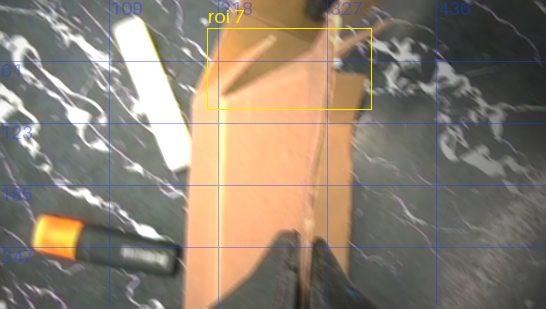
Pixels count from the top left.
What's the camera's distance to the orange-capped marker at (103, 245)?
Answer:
15.1 inches
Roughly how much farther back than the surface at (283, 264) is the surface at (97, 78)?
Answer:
12.0 inches
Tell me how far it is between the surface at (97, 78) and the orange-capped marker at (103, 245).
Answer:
5.1 inches
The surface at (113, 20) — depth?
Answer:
16.7 inches
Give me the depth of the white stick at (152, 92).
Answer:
15.7 inches
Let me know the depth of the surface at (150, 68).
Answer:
15.8 inches
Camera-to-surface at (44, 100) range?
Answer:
16.6 inches
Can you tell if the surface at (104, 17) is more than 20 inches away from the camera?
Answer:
no
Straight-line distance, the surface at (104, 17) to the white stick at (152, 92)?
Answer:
3.1 inches
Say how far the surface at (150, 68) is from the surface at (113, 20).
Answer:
2.3 inches
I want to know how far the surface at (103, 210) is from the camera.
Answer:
15.9 inches
